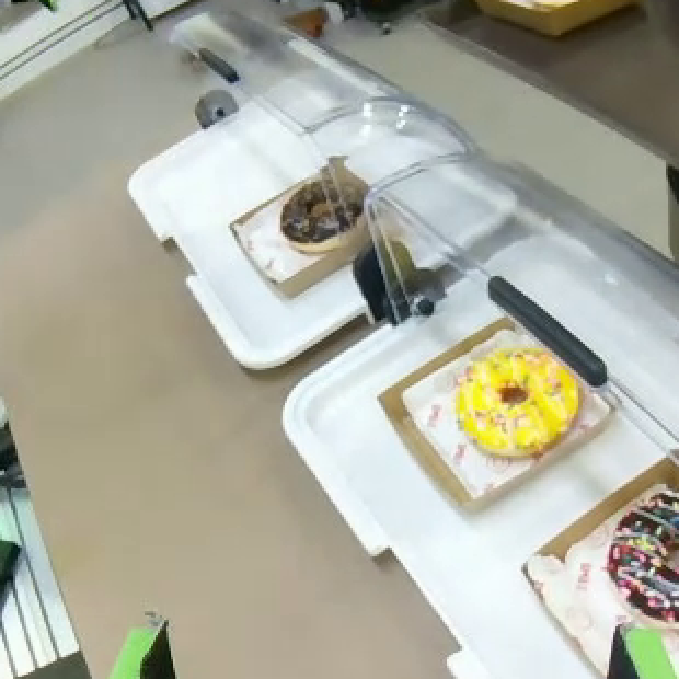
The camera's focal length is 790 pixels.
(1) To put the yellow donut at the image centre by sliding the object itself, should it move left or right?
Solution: left
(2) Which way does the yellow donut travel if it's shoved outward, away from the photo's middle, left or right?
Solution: right
